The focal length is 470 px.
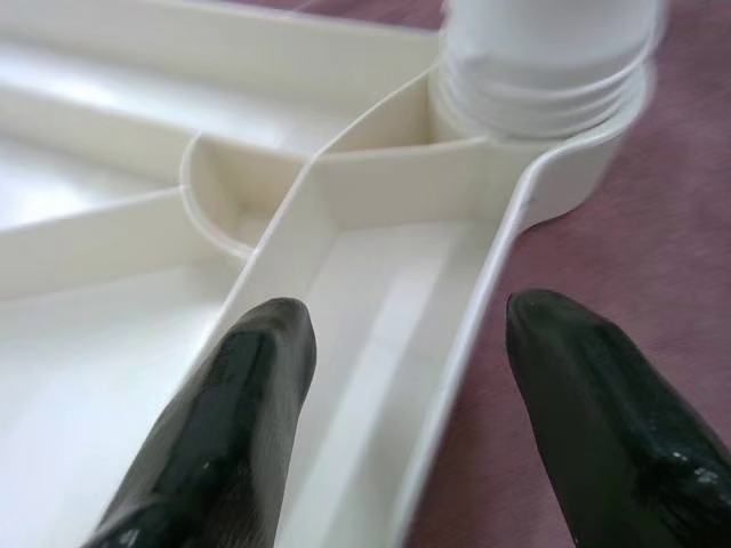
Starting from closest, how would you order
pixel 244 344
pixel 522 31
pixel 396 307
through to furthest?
pixel 244 344 → pixel 522 31 → pixel 396 307

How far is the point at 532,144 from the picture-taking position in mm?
137

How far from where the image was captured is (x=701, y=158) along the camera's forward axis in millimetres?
173

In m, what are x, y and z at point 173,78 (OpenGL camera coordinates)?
(-0.108, 0.107, -0.253)

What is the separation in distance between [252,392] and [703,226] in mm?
166

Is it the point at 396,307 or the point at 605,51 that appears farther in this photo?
the point at 396,307

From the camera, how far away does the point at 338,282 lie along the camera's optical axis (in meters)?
0.172

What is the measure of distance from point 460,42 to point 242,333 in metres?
0.105

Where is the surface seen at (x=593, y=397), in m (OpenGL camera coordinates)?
(0.031, -0.017, -0.064)

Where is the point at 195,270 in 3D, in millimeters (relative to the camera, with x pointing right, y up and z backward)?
(-70, 1, -188)

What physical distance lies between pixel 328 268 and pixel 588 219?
0.320ft

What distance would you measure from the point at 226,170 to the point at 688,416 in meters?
0.164

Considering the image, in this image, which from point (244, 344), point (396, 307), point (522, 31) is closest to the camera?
point (244, 344)

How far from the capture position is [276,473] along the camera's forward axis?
0.071 meters

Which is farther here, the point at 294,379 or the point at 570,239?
the point at 570,239

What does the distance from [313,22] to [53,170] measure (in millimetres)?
151

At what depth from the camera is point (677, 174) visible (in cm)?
17.2

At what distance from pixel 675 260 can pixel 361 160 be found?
0.111 metres

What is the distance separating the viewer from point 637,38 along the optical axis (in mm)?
117

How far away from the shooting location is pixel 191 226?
0.170m

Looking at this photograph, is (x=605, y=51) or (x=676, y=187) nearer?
(x=605, y=51)

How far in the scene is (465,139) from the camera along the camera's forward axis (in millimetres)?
152

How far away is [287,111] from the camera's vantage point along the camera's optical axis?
22.2 centimetres
